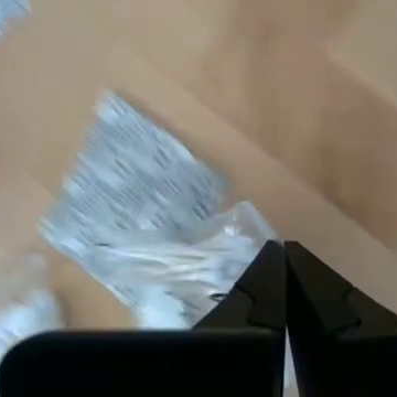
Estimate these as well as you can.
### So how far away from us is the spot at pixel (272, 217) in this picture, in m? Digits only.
0.163

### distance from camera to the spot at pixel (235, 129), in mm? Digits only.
168

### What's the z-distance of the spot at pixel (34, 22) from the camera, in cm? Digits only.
21.1

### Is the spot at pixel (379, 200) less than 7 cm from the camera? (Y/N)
N

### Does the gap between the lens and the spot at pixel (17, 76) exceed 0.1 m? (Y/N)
Y

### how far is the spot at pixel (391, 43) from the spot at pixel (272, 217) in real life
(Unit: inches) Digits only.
3.5

